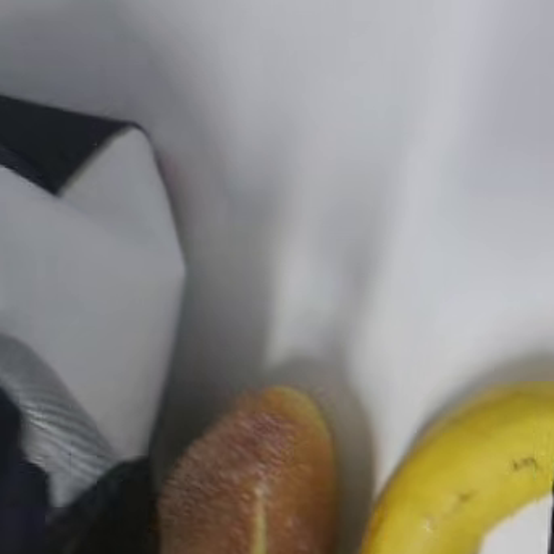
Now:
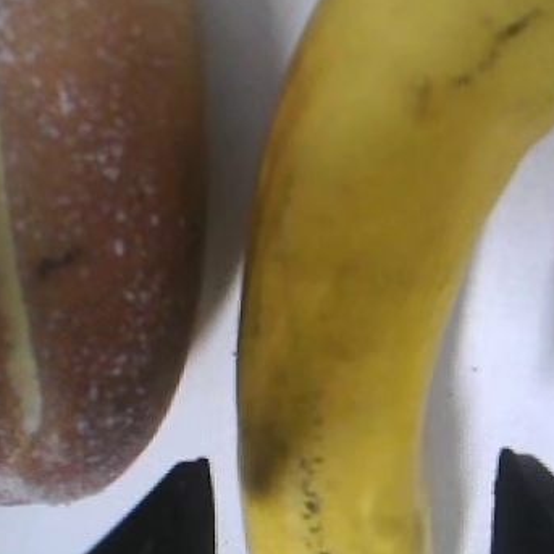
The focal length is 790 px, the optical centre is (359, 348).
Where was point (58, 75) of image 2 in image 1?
[288, 511]
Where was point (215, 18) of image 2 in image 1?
[341, 462]
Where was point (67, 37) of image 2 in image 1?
[291, 495]
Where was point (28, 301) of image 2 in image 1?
out of view
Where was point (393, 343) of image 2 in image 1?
out of view
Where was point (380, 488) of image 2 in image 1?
out of view
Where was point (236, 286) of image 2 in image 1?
out of view
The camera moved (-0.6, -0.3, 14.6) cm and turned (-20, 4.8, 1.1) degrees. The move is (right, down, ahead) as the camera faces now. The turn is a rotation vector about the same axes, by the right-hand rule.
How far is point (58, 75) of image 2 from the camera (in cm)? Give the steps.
Match in image 1: (288, 511)
Lens distortion: small
With the camera's turn undone = (288, 511) rotated by (20, -4.8, -1.1) degrees = (222, 234)
Parallax in x = 222 − 58 = 164 px
Pixels from centre = 222 − 359 = -137 px
Depth = (focal length × move right − pixels from centre × move ahead) ÷ parallax = (790 × (-0.6) − (-137) × 14.6) ÷ 164 = (-474 − (-2000.2)) ÷ 164 = 1526.2 ÷ 164 = 9.3 cm
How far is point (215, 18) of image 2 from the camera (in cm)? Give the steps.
Match in image 1: (341, 462)
Lens distortion: small
With the camera's turn undone = (341, 462) rotated by (20, -4.8, -1.1) degrees = (273, 184)
Parallax in y = 184 − 18 = 166 px
Pixels from centre = 184 − 348 = -164 px
Depth = (focal length × move down − pixels from centre × move ahead) ÷ parallax = (790 × (-0.3) − (-164) × 14.6) ÷ 166 = (-237 − (-2394.4)) ÷ 166 = 2157.4 ÷ 166 = 13.0 cm
